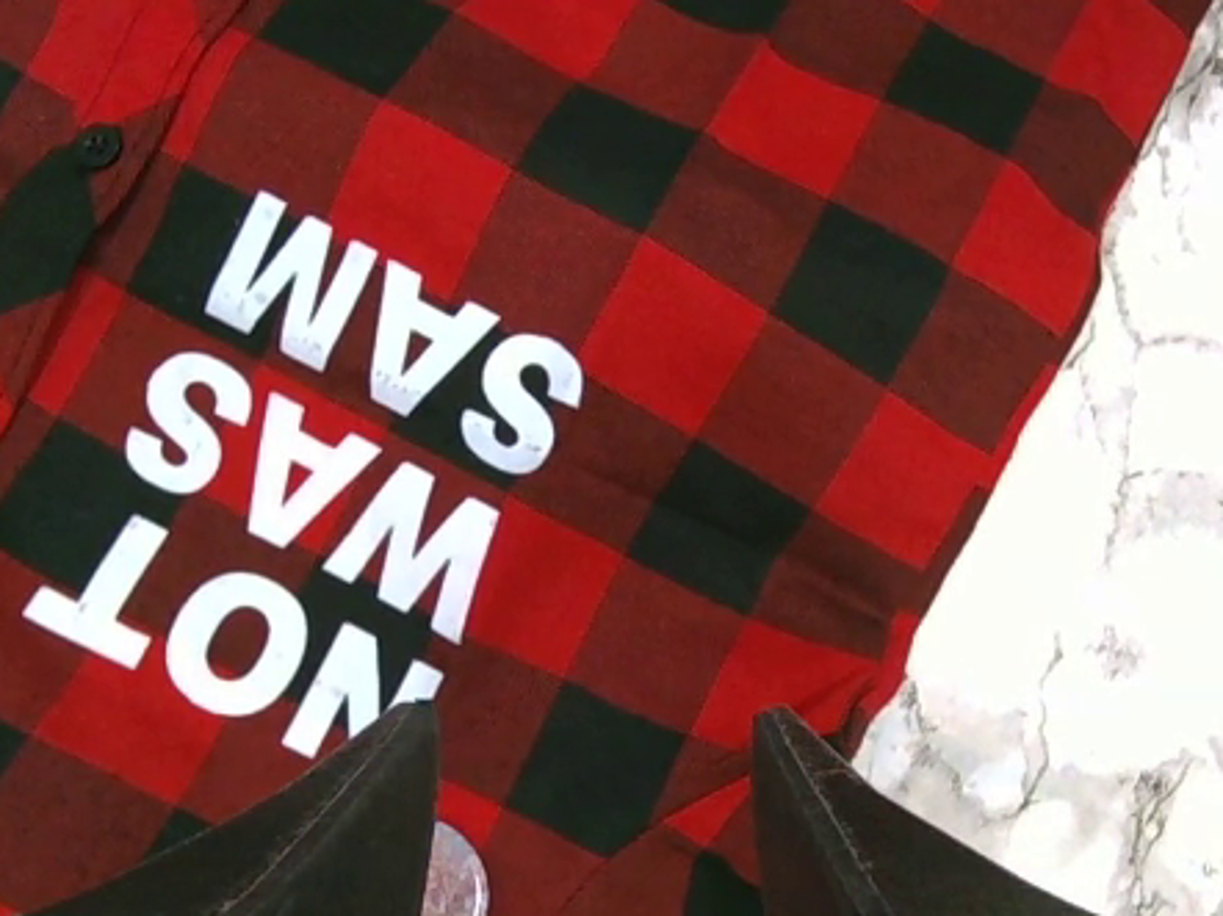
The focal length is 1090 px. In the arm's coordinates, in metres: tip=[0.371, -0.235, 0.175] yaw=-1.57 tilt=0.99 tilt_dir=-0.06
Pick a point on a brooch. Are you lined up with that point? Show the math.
Brooch: pixel (452, 898)
Spot straight below the gripper: (570, 722)
Offset right in the image ≈ -0.030 m
Offset up in the image ≈ -0.045 m
Image right, in the arm's axes = (cos(yaw), sin(yaw)) = (cos(-1.57), sin(-1.57)) = (0.001, -1.000)
Image up, in the arm's axes = (-sin(yaw), cos(yaw)) = (1.000, 0.001)
Move = offset right × image right + offset up × image up = -0.030 × (0.001, -1.000) + (-0.045) × (1.000, 0.001) = (-0.045, 0.030) m
Goal = tip + move = (0.371, -0.235) + (-0.045, 0.030) = (0.326, -0.205) m
Length of the move = √((-0.045)² + 0.030²) = 0.054 m
Lined up (within 0.02 m)? 0.054 ≥ 0.02, so no
